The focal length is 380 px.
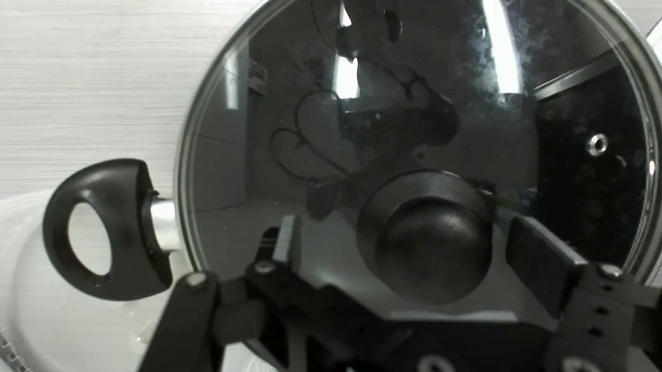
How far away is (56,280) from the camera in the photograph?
33.8 centimetres

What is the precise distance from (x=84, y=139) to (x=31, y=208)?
8.2 centimetres

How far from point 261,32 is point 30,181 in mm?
263

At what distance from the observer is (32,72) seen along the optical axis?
0.288 meters

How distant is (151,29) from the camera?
0.277 metres

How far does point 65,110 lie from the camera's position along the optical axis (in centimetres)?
29.5

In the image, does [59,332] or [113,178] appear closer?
[113,178]

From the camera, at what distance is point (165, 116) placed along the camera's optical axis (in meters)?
0.294

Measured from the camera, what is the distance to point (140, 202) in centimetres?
21.2

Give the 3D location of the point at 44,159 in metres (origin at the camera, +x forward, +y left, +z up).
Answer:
(0.307, 0.232, 0.022)

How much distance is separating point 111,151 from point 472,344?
306 millimetres

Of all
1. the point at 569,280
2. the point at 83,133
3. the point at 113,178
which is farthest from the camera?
the point at 83,133

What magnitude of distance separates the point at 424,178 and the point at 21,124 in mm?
321

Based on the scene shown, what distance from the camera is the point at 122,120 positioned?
0.296 meters

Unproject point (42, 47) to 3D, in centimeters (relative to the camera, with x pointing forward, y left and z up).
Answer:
(28.3, 21.5, 10.4)

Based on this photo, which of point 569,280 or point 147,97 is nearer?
point 569,280

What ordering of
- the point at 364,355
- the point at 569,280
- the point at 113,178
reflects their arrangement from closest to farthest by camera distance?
the point at 364,355 < the point at 569,280 < the point at 113,178

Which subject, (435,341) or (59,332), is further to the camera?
(59,332)

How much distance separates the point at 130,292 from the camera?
22.2 centimetres

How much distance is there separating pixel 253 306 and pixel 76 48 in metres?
0.275

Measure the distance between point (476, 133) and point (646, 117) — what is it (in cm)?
6.9

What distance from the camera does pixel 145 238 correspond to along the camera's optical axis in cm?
21.7

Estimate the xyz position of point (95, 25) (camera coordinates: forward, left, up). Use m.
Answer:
(0.277, 0.172, 0.118)
